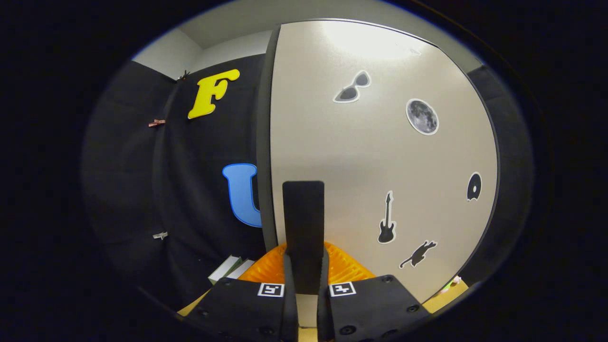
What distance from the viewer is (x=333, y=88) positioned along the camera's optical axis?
12.7 centimetres

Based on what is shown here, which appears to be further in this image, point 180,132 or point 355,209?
point 180,132

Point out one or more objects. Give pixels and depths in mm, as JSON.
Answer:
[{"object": "upright black door handle", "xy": [303, 228], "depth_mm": 99}]

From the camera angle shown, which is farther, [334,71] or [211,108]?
[211,108]

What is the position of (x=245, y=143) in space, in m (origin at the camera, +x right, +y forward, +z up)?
(-0.233, 0.560, 0.139)

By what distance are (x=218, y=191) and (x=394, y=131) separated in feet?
2.220

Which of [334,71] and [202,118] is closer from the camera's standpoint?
[334,71]

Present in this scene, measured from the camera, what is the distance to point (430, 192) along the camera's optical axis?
0.410ft

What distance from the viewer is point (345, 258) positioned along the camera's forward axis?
101 millimetres

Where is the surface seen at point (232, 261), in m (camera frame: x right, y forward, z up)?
(-0.220, 0.357, -0.301)

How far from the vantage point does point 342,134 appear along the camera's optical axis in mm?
130

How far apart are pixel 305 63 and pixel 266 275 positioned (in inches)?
8.66

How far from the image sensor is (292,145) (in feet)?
0.440

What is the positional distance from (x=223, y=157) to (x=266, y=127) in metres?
0.537

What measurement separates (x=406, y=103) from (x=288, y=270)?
20.2 cm

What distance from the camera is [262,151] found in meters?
0.137

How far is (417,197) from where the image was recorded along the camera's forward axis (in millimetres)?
127

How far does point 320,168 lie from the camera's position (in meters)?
0.134
